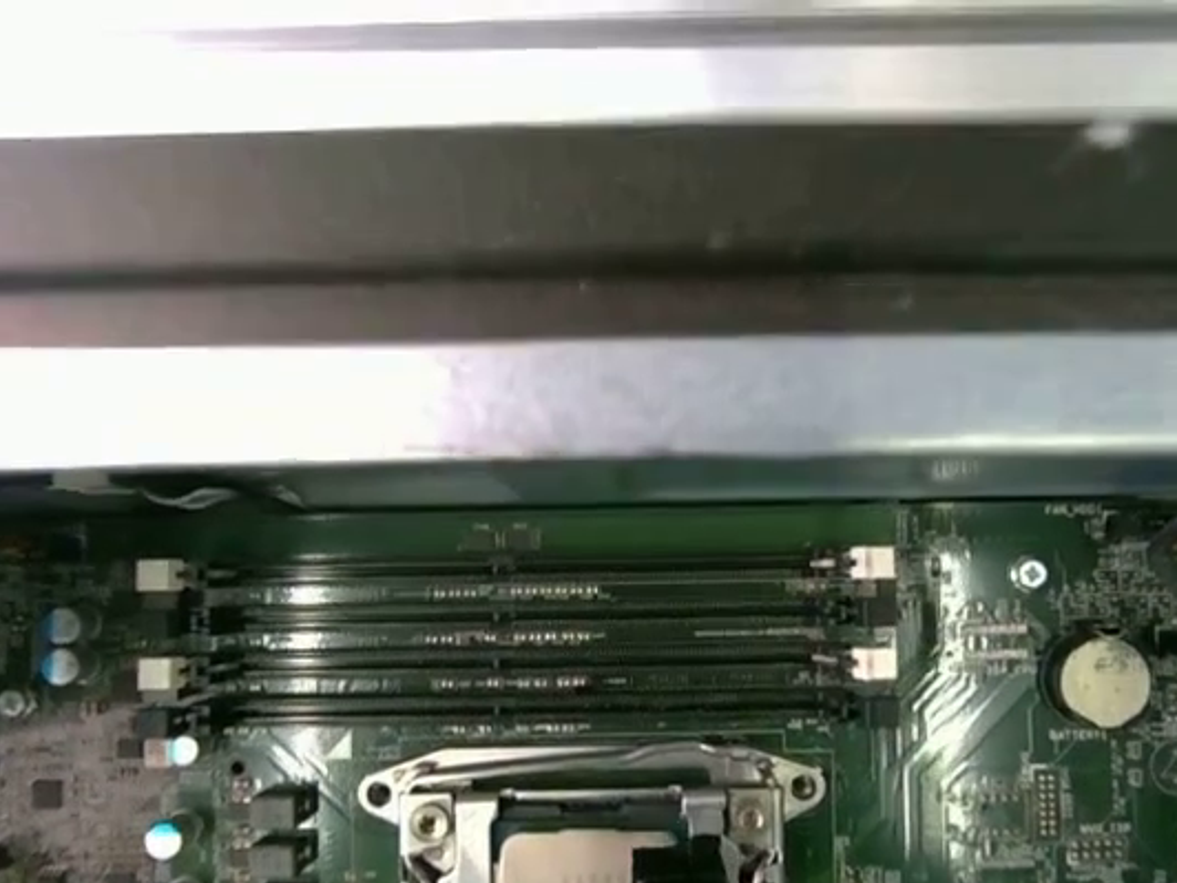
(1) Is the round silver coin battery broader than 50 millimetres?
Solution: nope
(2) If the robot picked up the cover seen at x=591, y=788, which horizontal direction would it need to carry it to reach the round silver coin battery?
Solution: right
